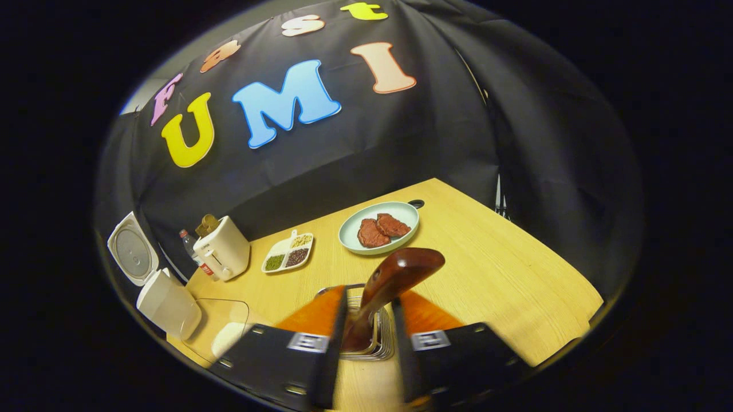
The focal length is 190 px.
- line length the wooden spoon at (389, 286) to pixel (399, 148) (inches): 24.2
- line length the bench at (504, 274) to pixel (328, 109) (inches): 27.9
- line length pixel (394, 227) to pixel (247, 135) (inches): 25.0
